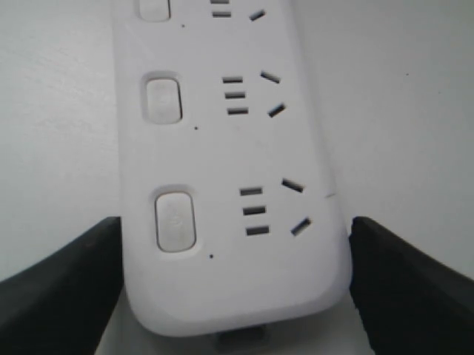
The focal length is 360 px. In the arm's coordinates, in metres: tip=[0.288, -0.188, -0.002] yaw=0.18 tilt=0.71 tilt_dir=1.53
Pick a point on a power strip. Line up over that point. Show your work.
Power strip: at (235, 243)
Going straight down, the gripper lands at: (240, 258)
Error right in the picture ≈ -0.003 m
Error up in the picture ≈ 0.004 m
Picture right, in the arm's axes = (cos(yaw), sin(yaw)) = (cos(0.18), sin(0.18)) = (0.984, 0.179)
Picture up, in the arm's axes = (-sin(yaw), cos(yaw)) = (-0.179, 0.984)
Move = error right × picture right + error up × picture up = -0.003 × (0.984, 0.179) + 0.004 × (-0.179, 0.984) = (-0.004, 0.003) m
Target = tip + move = (0.288, -0.188) + (-0.004, 0.003) = (0.284, -0.185) m
Distance to move = √((-0.004)² + 0.003²) = 0.005 m
Already lined up (within 0.02 m)? 0.005 < 0.02, so yes
